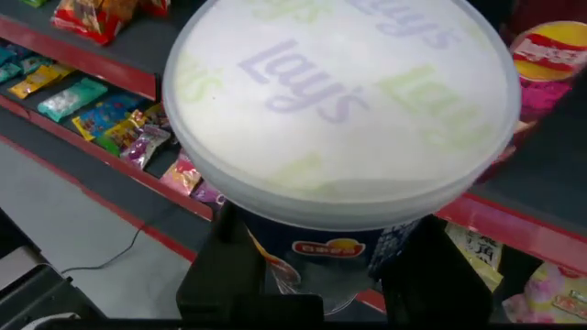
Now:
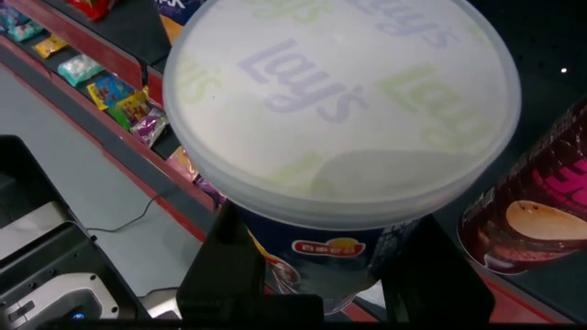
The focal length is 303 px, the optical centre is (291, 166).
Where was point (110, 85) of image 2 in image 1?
[95, 117]
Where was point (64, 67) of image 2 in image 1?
[45, 105]
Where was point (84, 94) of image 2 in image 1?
[69, 128]
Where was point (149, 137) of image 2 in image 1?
[141, 159]
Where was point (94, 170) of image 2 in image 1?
[74, 208]
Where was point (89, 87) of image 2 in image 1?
[74, 120]
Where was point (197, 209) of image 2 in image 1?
[187, 231]
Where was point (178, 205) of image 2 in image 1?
[167, 231]
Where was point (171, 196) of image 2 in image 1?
[160, 223]
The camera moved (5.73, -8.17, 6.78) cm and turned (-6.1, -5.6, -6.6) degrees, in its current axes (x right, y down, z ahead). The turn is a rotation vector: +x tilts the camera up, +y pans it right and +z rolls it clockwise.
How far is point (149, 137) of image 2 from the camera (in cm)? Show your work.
Match in image 1: (141, 159)
Lens distortion: small
Corrected for the turn = (141, 159) rotated by (6.1, 5.6, 6.6) degrees = (178, 112)
Parallax in x = 178 - 149 = 29 px
Pixels from centre = 178 - 291 = -113 px
Depth = (focal length * move right - pixels from centre * move ahead) / parallax = (303 * 5.73 - (-113) * 6.78) / 29 = (1736.19 - (-766.14)) / 29 = 2502.33 / 29 = 86.3 cm
